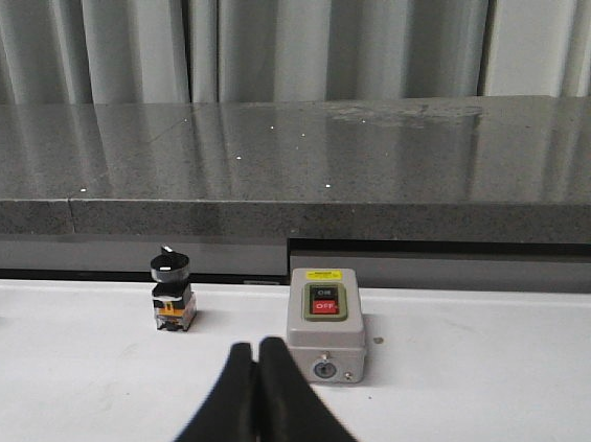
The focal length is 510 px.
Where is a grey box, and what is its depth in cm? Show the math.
Pixel: (326, 326)
Edge pixels: (287, 326), (364, 326)
Span in the image = 364 - 287 = 77 px
Physical span: about 5.6 cm
Depth = focal length * physical span / span in the image = 510 * 5.6 / 77 = 37.1 cm
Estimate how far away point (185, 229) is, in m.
0.52
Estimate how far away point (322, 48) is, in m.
1.04
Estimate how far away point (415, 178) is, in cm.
55.1
